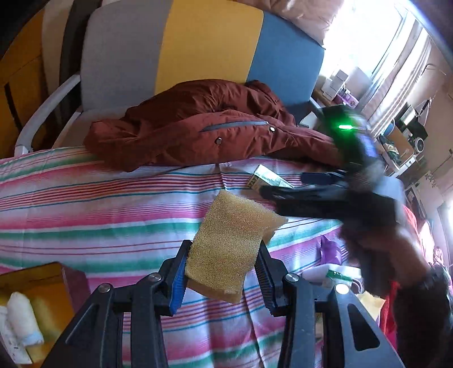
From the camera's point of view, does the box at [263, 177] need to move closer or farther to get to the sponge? closer
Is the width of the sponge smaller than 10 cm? Yes
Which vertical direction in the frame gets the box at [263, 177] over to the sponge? down
